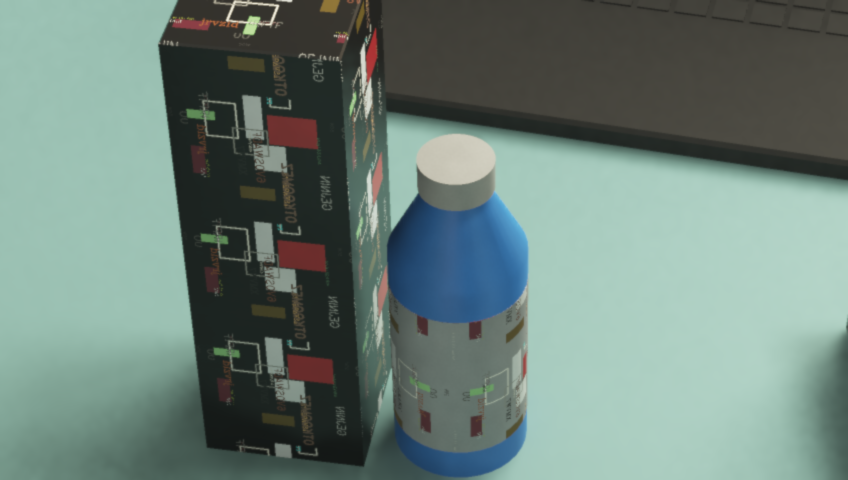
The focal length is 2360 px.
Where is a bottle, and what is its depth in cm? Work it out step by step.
Position in the image: (458, 315)
Opposite edges: (389, 306), (527, 306)
Apparent span = 527 - 389 = 138 px
True span ≈ 5.4 cm
Distance from the camera = focal length * true span / apparent span = 2360 * 5.4 / 138 = 92.3 cm
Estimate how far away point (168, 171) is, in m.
1.122
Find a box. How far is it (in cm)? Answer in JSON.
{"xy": [283, 218], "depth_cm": 89.1}
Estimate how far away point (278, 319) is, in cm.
92.7
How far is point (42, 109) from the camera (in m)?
1.159
